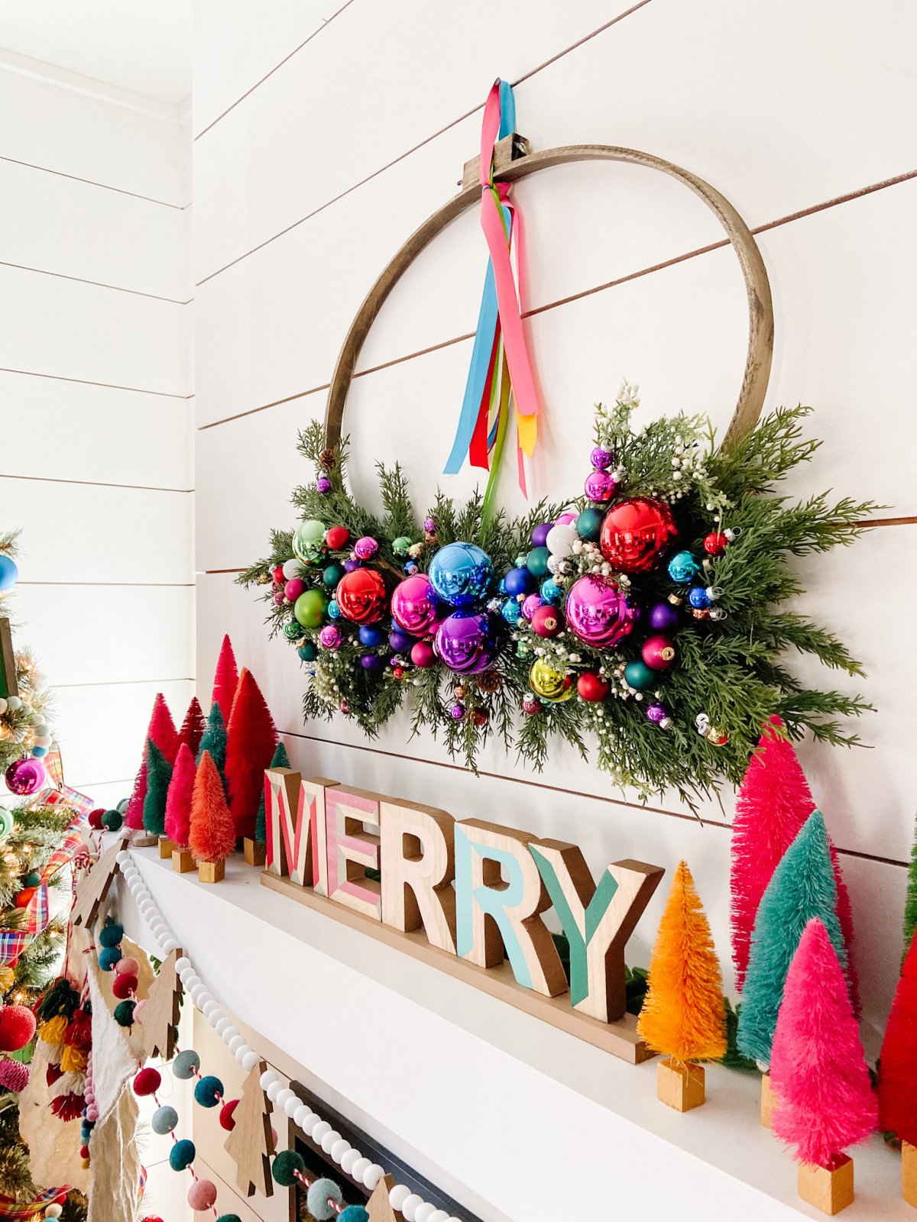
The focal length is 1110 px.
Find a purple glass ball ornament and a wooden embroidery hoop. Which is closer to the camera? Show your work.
Purple glass ball ornament: pixel (599, 611), depth ≈ 79.1 cm
Wooden embroidery hoop: pixel (568, 156), depth ≈ 91.7 cm
Comparison: 79.1 < 91.7
Closer to the camera: purple glass ball ornament
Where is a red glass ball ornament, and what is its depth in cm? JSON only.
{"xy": [637, 535], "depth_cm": 78.1}
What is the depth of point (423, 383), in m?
1.127
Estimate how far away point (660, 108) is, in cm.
88.9
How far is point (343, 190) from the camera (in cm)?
124.9
